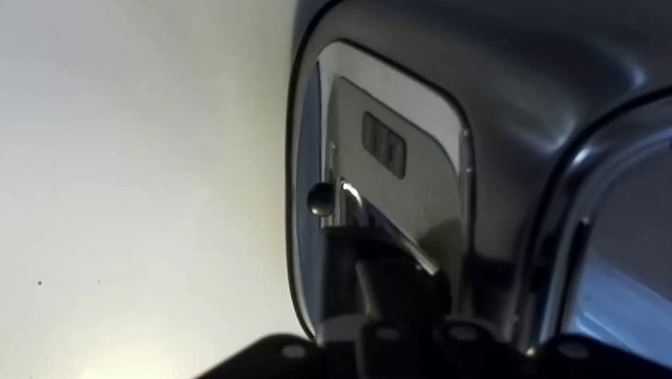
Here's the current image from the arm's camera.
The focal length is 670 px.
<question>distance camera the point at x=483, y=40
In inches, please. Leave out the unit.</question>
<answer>7.3</answer>
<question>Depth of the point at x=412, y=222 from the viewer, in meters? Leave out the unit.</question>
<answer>0.193</answer>
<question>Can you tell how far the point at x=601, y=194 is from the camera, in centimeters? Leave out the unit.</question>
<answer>14.6</answer>
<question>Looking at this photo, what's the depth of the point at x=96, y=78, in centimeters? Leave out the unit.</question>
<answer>28.7</answer>
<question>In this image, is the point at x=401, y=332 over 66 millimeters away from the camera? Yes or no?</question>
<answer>yes</answer>
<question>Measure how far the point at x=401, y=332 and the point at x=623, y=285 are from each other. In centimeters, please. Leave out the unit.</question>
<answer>5.8</answer>
